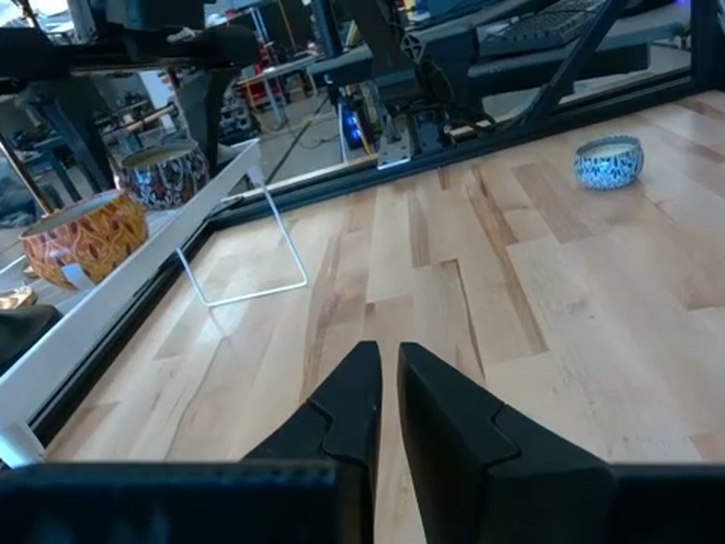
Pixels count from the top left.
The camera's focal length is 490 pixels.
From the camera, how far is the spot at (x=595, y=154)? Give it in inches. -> Depth: 20.3 in.
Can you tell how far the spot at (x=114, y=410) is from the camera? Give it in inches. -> That's 17.2 in.
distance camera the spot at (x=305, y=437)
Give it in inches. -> Approximately 2.5 in.
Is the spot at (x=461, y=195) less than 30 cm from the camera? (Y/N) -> N
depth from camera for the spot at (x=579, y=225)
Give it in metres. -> Maybe 0.471 m.
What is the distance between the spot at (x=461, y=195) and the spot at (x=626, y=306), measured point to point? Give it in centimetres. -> It comes to 30.2 cm.
